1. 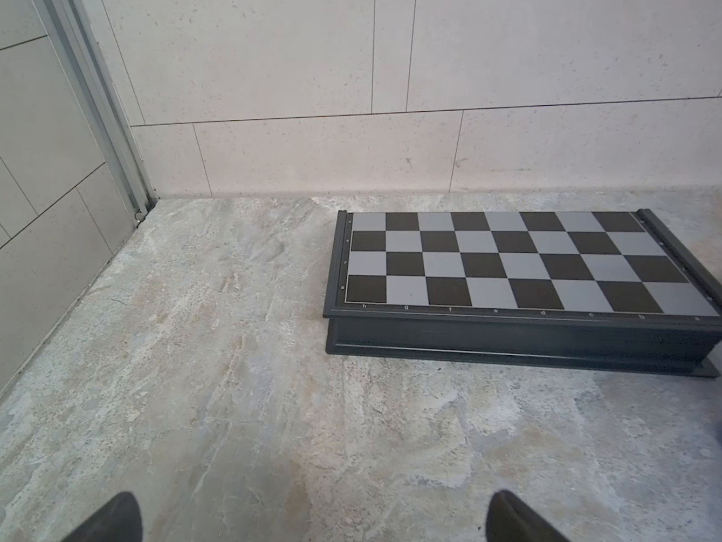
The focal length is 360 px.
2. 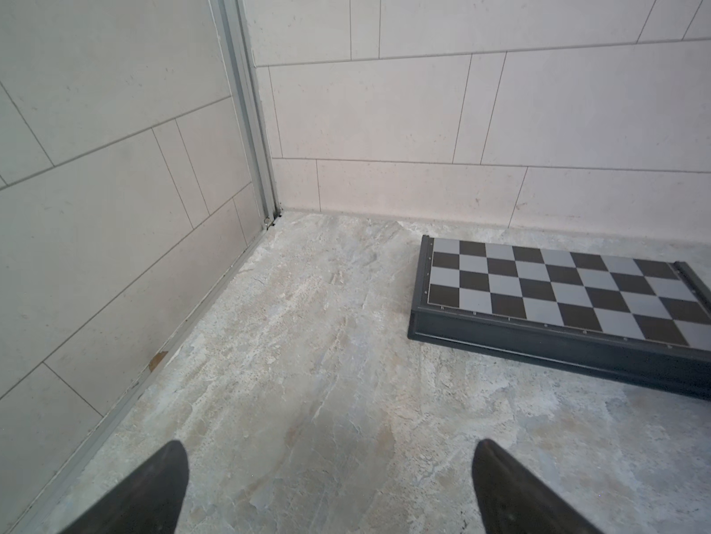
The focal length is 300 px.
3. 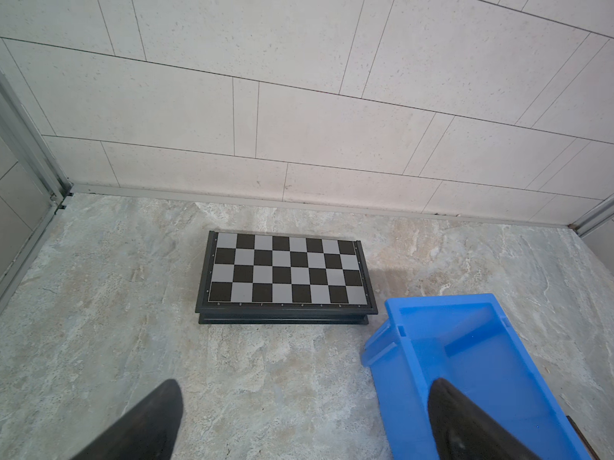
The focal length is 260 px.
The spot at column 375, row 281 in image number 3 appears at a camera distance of 433 millimeters.
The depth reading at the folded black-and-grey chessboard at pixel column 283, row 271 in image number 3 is 372 millimeters.
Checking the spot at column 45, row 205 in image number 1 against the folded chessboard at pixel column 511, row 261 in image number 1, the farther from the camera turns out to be the spot at column 45, row 205 in image number 1.
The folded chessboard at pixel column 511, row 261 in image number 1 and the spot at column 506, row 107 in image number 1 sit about 206 millimeters from each other.
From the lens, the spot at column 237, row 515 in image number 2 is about 191 millimeters away.
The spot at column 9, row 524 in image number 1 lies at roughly 171 millimeters from the camera.
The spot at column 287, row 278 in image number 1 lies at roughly 320 millimeters from the camera.
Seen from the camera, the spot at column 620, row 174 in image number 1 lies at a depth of 442 millimeters.
